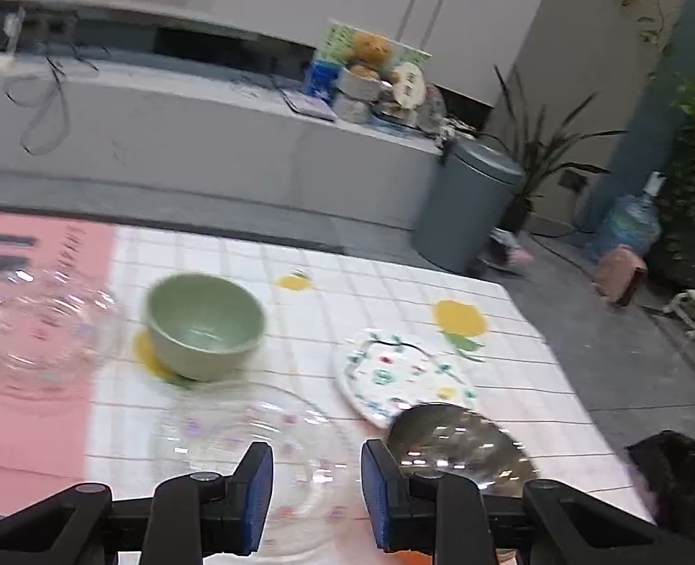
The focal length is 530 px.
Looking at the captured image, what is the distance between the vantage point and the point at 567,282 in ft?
6.661

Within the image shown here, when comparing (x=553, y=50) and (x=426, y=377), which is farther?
(x=553, y=50)

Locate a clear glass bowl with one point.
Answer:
(39, 331)

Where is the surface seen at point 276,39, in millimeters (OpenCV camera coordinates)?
(-222, -804, 1580)

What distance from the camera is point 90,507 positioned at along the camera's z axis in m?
0.079

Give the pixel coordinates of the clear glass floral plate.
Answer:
(296, 451)

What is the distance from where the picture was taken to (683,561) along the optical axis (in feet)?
0.191

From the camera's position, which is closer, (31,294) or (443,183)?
(31,294)

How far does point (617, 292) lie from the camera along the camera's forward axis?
6.585ft

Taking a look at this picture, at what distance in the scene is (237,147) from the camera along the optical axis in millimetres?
1480

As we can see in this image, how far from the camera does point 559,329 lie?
5.377 feet

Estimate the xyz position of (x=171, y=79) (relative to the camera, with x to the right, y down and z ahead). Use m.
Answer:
(-0.521, -0.625, 1.445)

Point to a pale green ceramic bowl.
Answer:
[204,334]

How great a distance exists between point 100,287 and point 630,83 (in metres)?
2.333

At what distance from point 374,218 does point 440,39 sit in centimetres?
69.6

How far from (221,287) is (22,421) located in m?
0.193

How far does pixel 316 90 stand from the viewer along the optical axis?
1.674 meters

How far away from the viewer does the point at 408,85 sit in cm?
169.1

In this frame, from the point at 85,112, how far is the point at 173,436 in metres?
1.237

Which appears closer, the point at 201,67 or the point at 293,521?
the point at 293,521
